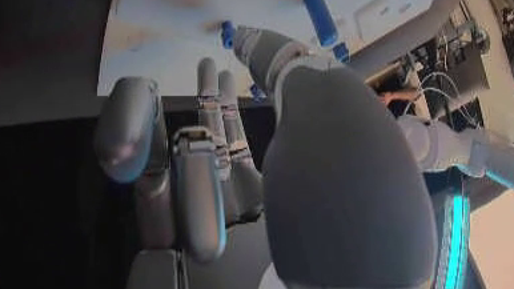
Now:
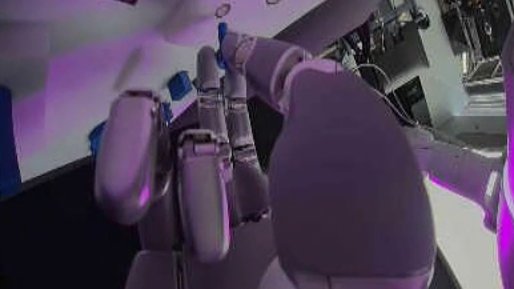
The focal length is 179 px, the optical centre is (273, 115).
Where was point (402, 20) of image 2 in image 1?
[464, 40]
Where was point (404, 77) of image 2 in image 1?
[465, 98]
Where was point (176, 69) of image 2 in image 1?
[342, 40]
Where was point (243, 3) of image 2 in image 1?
[390, 9]
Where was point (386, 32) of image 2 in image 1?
[449, 51]
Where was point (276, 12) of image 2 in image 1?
[395, 19]
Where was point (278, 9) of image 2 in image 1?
[397, 17]
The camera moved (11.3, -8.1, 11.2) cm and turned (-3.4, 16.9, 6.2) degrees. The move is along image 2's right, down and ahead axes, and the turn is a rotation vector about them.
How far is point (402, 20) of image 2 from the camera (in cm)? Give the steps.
In image 1: (464, 40)
Lens distortion: too large to triangulate
Estimated depth ≈ 116.2 cm
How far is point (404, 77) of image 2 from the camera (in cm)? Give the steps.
In image 1: (465, 98)
Lens distortion: too large to triangulate
Estimated depth ≈ 122.9 cm
